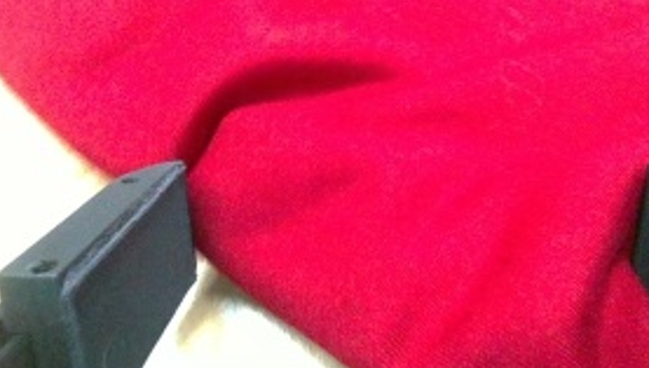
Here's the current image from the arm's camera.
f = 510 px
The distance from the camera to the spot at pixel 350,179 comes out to 0.119 meters.
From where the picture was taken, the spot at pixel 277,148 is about 0.120 meters away.
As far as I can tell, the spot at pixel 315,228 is 0.116 meters from the camera.
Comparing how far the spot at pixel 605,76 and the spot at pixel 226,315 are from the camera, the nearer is the spot at pixel 226,315.
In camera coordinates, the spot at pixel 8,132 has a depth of 0.141 meters.
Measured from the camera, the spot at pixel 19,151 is 0.139 meters away.
